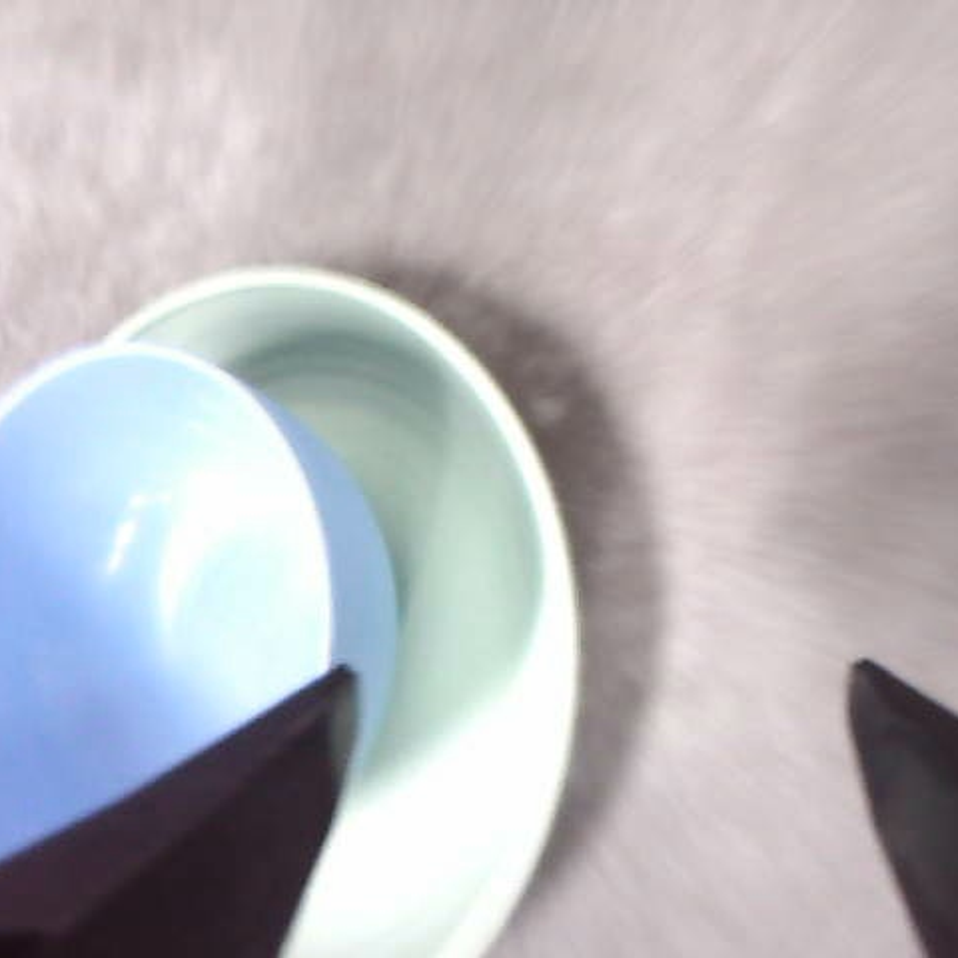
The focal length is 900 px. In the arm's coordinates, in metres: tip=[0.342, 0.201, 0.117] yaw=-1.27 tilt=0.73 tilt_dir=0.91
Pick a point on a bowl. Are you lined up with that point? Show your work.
Bowl: at (128, 579)
Going straight down, the gripper lands at: (781, 684)
Offset right in the picture ≈ -0.175 m
Offset up in the picture ≈ 0.025 m
Picture right, in the arm's axes = (cos(yaw), sin(yaw)) = (cos(-1.27), sin(-1.27)) = (0.296, -0.955)
Picture up, in the arm's axes = (-sin(yaw), cos(yaw)) = (0.955, 0.296)
Move = offset right × picture right + offset up × picture up = -0.175 × (0.296, -0.955) + 0.025 × (0.955, 0.296) = (-0.028, 0.175) m
Goal = tip + move = (0.342, 0.201) + (-0.028, 0.175) = (0.314, 0.376) m
Length of the move = √((-0.028)² + 0.175²) = 0.177 m
Lined up (within 0.02 m)? 0.177 ≥ 0.02, so no
